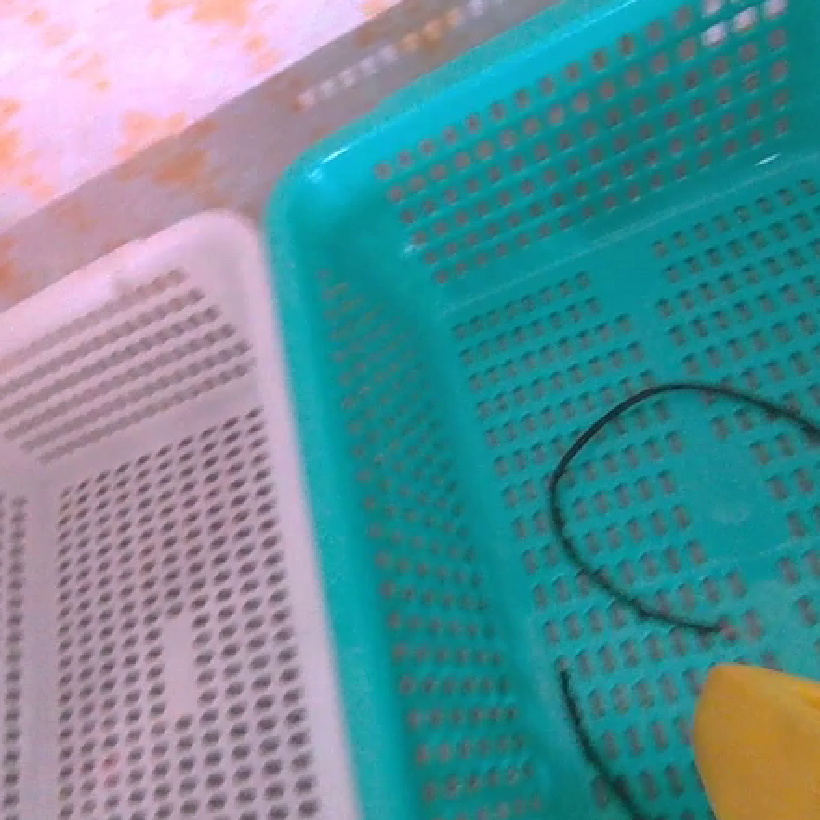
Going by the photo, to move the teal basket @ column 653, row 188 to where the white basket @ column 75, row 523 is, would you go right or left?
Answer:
left
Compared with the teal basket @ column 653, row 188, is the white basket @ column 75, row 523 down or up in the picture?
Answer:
down
